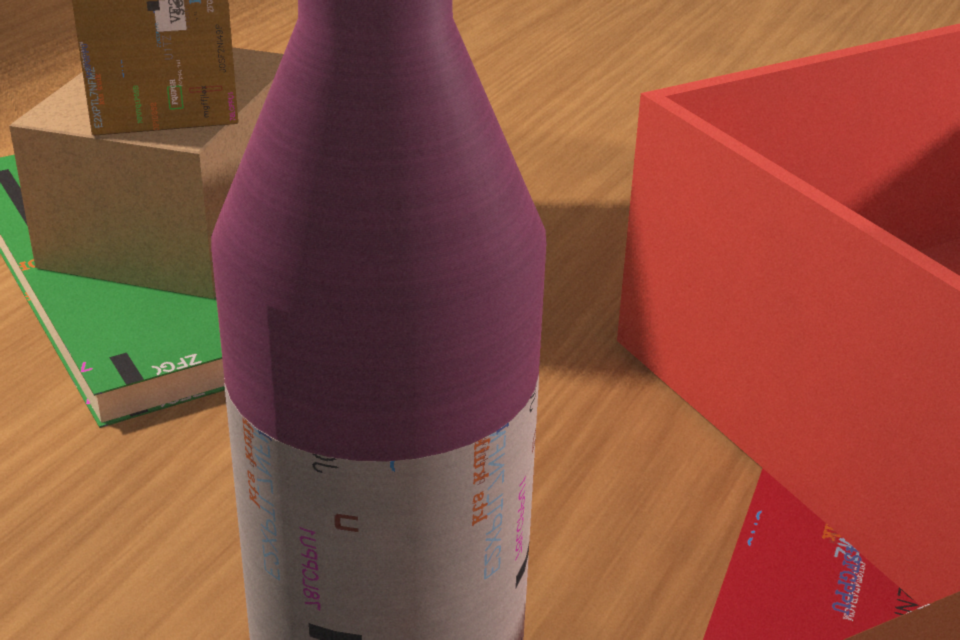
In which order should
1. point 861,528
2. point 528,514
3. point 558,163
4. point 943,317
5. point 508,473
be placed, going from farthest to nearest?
1. point 558,163
2. point 861,528
3. point 943,317
4. point 528,514
5. point 508,473

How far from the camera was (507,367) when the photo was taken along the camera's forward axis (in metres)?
0.295

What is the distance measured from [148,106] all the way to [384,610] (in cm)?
31.6

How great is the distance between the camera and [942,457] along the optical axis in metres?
0.437

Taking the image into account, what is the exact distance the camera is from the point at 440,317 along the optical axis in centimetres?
27.4

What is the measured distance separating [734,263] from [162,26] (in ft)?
0.822

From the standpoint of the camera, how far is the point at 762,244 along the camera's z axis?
0.491 m

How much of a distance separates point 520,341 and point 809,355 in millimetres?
218

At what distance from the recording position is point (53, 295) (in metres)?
0.592

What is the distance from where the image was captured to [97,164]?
0.570m

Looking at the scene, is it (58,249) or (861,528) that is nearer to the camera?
(861,528)

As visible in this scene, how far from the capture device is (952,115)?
0.630 metres

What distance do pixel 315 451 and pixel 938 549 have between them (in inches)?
9.92

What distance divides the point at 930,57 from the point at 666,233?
16.3 cm

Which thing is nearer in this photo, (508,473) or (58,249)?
(508,473)

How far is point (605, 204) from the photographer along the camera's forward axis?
2.343ft

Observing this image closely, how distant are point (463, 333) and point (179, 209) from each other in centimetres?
32.1

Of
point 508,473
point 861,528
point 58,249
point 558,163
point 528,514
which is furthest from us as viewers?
point 558,163

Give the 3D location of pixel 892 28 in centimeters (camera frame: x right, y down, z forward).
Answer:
(29.5, -20.8, 94.9)

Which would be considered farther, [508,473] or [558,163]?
[558,163]

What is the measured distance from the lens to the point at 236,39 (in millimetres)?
902

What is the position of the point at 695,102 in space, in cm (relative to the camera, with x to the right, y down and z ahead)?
(8.8, -8.9, 54.3)

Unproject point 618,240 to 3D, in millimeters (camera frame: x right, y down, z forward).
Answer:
(71, -41, 682)
